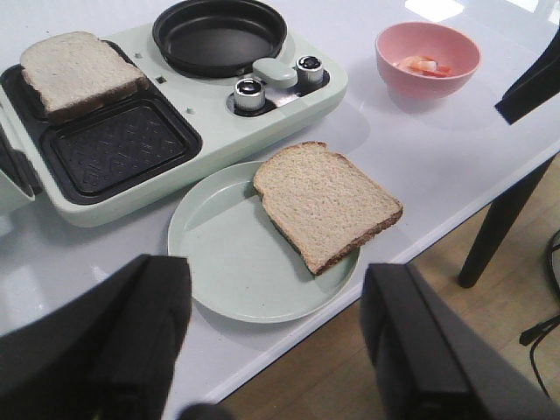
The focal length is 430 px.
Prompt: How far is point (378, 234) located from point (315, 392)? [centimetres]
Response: about 78.6 cm

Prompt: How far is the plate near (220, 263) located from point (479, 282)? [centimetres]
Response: about 112.9 cm

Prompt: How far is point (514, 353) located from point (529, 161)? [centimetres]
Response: about 88.2 cm

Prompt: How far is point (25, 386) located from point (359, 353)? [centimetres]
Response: about 118.4 cm

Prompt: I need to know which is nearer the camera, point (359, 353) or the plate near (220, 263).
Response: the plate near (220, 263)

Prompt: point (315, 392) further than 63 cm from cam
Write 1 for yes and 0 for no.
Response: 1

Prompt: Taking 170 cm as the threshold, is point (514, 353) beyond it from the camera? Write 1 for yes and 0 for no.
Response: 0

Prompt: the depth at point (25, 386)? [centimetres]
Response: about 6.1 cm

